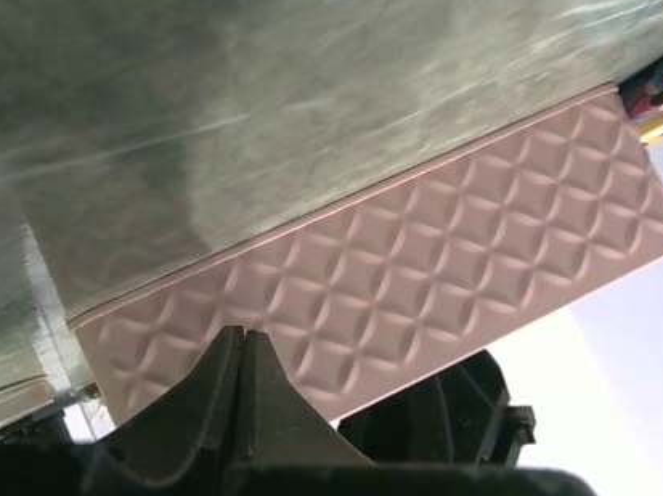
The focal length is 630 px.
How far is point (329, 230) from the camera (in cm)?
16.3
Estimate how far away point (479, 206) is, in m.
0.167
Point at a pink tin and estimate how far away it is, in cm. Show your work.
Location: (405, 281)
Edge pixels: (114, 407), (654, 171)
Span in the image = sqrt((654 - 114)^2 + (407 - 171)^2) = 589 px
Real span ≈ 15.8 cm
Depth = focal length * real span / span in the image = 630 * 15.8 / 589 = 16.9 cm
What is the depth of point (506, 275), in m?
0.164
